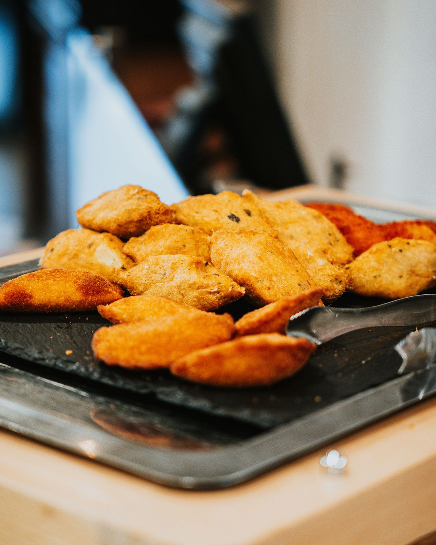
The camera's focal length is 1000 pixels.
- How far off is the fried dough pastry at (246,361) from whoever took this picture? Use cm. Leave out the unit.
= 54.9
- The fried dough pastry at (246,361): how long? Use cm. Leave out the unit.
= 8.0
